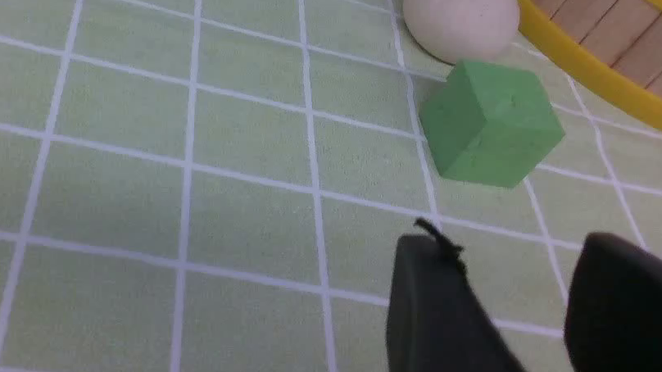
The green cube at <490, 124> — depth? 10.8 inches.
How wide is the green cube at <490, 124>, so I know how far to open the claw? 2.2 inches.
